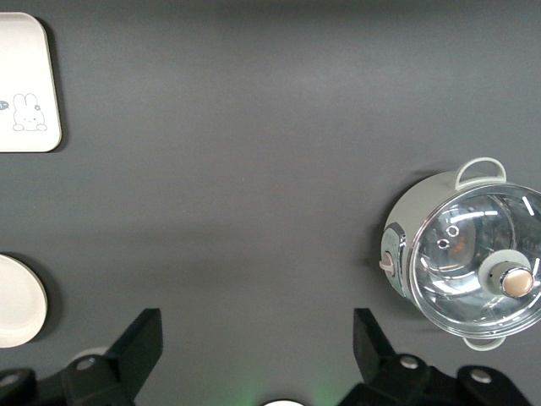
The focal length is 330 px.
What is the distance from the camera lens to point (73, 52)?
1.762 ft

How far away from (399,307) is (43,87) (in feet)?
2.47

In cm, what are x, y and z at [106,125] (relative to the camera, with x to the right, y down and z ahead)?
(-28.7, -13.6, 56.3)

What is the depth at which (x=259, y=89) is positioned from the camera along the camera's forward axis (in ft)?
1.79

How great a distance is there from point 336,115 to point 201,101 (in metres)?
0.23

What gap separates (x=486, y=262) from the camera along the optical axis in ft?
1.47

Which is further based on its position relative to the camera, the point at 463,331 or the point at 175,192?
the point at 175,192

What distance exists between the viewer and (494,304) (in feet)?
1.60

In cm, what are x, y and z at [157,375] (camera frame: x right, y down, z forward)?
(-24.0, 35.6, 67.7)

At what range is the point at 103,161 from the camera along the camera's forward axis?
22.74 inches

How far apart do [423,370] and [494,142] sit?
1.931ft

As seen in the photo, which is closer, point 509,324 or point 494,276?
point 494,276

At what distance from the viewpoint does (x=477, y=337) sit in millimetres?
488

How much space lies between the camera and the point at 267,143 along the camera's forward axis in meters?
0.57

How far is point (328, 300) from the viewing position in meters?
0.63

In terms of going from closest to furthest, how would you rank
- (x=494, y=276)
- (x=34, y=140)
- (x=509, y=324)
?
1. (x=494, y=276)
2. (x=509, y=324)
3. (x=34, y=140)

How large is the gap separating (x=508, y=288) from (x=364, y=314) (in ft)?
1.27

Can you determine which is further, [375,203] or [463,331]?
[375,203]

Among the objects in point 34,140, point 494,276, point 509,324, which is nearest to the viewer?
point 494,276

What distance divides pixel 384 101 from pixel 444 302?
13.28 inches

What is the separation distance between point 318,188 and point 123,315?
456mm

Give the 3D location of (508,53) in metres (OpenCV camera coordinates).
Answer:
(0.383, -0.245, 0.526)

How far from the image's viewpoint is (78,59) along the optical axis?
21.24 inches
